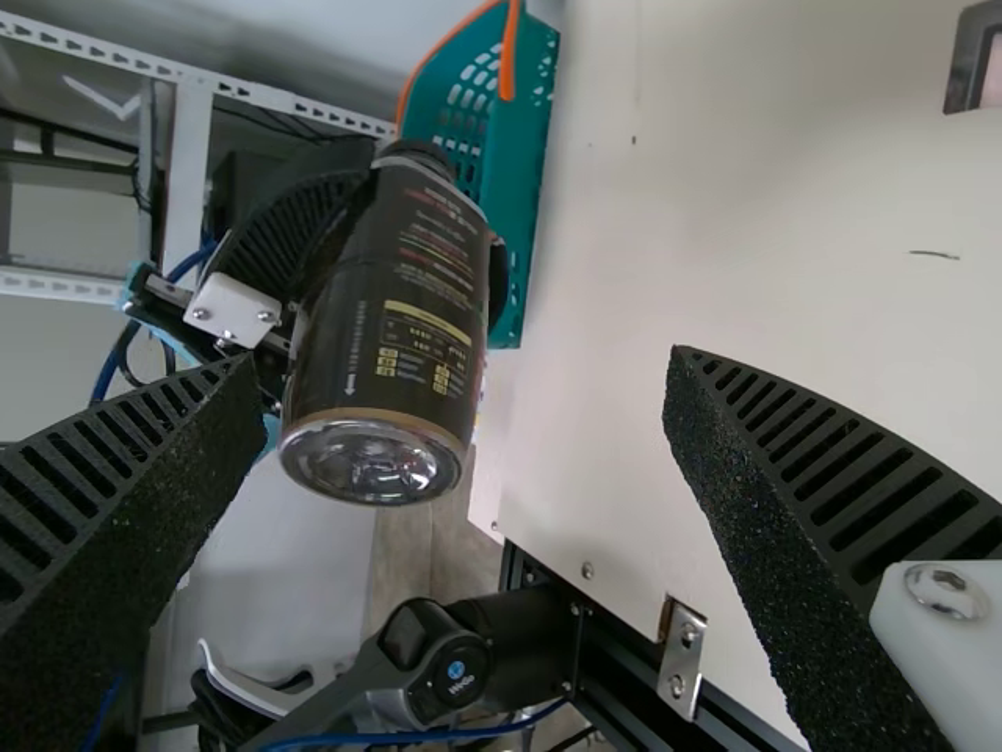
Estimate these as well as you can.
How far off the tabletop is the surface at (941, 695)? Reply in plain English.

Relative to the tabletop, the height of the surface at (941, 695) is 280 mm.

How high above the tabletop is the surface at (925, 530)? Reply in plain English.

Measured up from the tabletop, the surface at (925, 530) is at 263 mm.

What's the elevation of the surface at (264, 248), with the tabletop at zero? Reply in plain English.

The surface at (264, 248) is 296 mm above the tabletop.

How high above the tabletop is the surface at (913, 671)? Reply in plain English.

Measured up from the tabletop, the surface at (913, 671) is at 279 mm.

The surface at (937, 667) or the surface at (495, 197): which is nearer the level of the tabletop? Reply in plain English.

The one that's lower is the surface at (495, 197).

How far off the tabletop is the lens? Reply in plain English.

The camera is 341 mm above the tabletop.

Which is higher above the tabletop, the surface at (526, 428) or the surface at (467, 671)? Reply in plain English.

Of the surface at (526, 428) and the surface at (467, 671), the surface at (467, 671) is higher.

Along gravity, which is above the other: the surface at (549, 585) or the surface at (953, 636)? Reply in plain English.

The one that's higher is the surface at (953, 636).

